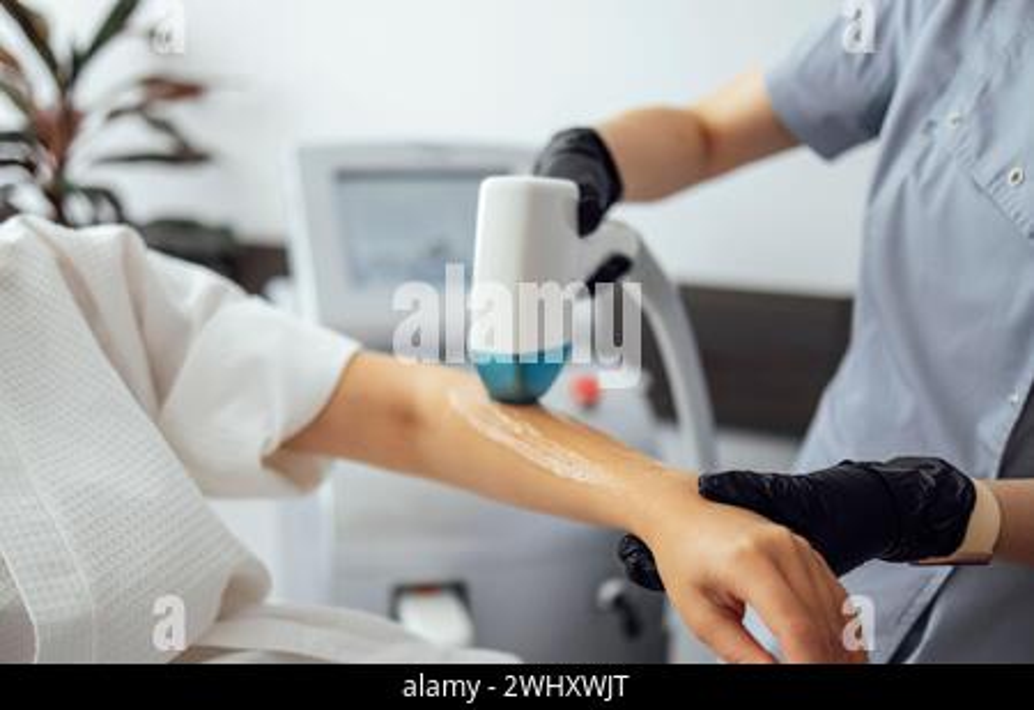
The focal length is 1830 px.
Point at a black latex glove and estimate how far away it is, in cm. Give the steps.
Location: (844, 513)
Endpoints: (623, 541), (973, 504)
Size in pixels = √((973 − 623)² + (541 − 504)²) = 352 px
Real size ≈ 20.0 cm
Distance = focal length × real size ÷ size in pixels = 1830 × 20.0 ÷ 352 = 104.0 cm
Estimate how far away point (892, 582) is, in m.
1.26
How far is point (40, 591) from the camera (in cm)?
106.1
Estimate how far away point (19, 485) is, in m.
1.10
